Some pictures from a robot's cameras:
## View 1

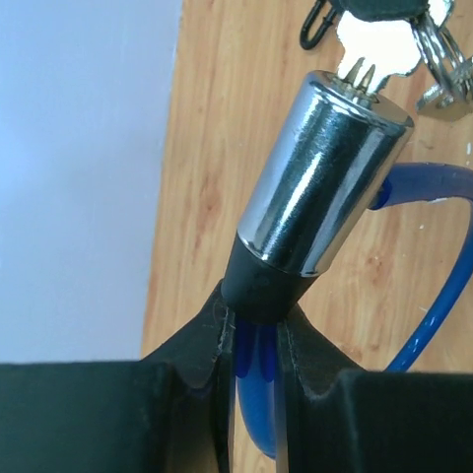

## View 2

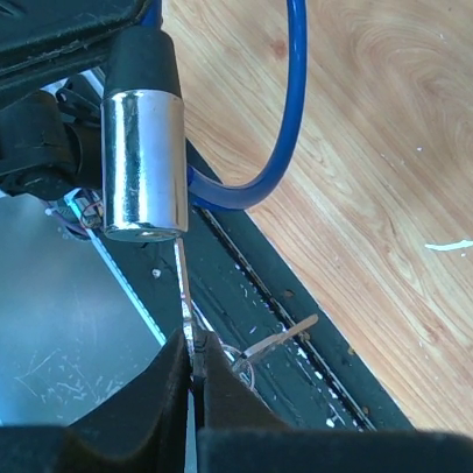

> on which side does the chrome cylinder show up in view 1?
Right.
